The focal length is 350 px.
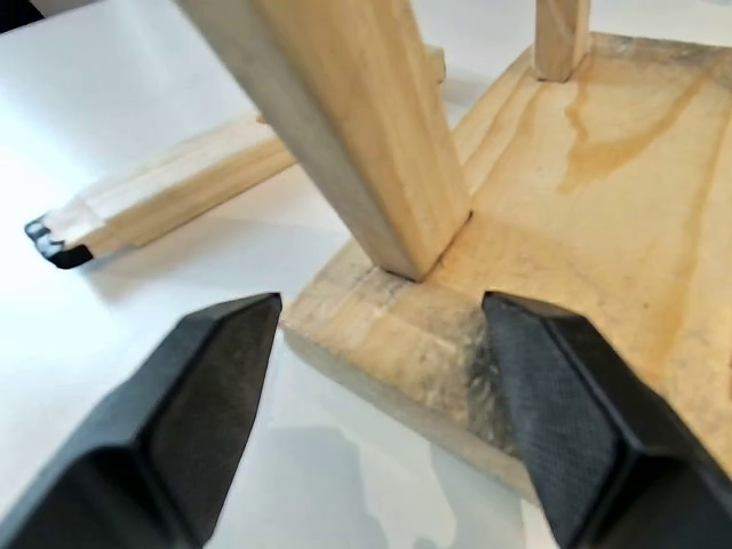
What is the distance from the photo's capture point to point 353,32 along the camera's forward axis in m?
0.066

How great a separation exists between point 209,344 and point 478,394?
0.066m

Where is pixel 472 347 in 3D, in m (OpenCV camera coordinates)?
(0.029, 0.016, 0.098)

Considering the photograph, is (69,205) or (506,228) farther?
(69,205)

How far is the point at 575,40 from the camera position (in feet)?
0.534

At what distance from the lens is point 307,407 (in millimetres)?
113

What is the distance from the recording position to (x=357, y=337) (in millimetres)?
106

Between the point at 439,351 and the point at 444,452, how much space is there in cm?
3.0

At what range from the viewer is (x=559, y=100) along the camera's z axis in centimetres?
16.2

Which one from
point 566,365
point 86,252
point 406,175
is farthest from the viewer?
point 86,252

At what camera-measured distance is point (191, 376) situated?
59mm

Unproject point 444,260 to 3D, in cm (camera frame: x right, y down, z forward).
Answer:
(2.5, -1.1, 11.6)

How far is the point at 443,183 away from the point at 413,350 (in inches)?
2.01

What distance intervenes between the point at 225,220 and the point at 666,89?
0.216 metres

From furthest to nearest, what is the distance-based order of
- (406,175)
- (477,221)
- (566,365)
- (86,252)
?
(86,252) → (477,221) → (406,175) → (566,365)

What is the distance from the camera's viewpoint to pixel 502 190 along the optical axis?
0.130 meters

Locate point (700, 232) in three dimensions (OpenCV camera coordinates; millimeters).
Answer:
(104, -19, 108)

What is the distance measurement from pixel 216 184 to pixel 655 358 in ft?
0.645

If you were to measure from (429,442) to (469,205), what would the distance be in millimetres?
79

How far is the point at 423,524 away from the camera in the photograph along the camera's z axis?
0.093 metres

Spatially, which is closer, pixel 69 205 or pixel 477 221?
pixel 477 221

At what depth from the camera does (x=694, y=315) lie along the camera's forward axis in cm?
9.4

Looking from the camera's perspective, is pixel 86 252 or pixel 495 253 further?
pixel 86 252
